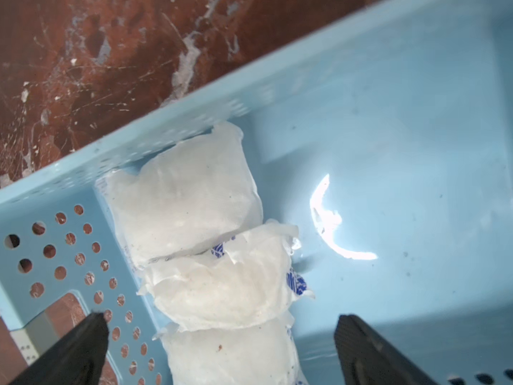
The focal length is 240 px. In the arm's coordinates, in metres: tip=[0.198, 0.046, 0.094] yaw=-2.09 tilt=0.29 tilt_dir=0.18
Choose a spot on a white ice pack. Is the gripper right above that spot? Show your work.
White ice pack: at (180, 207)
Spot straight below the gripper: (237, 264)
Gap right in the picture ≈ -0.036 m
Gap up in the picture ≈ 0.027 m
Picture right, in the arm's axes = (cos(yaw), sin(yaw)) = (cos(-2.09), sin(-2.09)) = (-0.496, -0.868)
Picture up, in the arm's axes = (-sin(yaw), cos(yaw)) = (0.868, -0.496)
Move = gap right · picture right + gap up · picture up = -0.036 · (-0.496, -0.868) + 0.027 · (0.868, -0.496) = (0.041, 0.018) m
Goal = tip + move = (0.198, 0.046) + (0.041, 0.018) = (0.239, 0.064) m
Distance to move = √(0.041² + 0.018²) = 0.045 m
Lined up (within 0.02 m)? 0.045 ≥ 0.02, so no
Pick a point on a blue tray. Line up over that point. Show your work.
Blue tray: at (404, 126)
Spot straight below the gripper: (237, 264)
Gap right in the picture ≈ 0.095 m
Gap up in the picture ≈ 0.070 m
Picture right, in the arm's axes = (cos(yaw), sin(yaw)) = (cos(-2.09), sin(-2.09)) = (-0.496, -0.868)
Picture up, in the arm's axes = (-sin(yaw), cos(yaw)) = (0.868, -0.496)
Move = gap right · picture right + gap up · picture up = 0.095 · (-0.496, -0.868) + 0.070 · (0.868, -0.496) = (0.014, -0.117) m
Goal = tip + move = (0.198, 0.046) + (0.014, -0.117) = (0.212, -0.071) m
Distance to move = √(0.014² + (-0.117)²) = 0.118 m
Lined up before the move (within 0.02 m)? 0.118 ≥ 0.02, so no
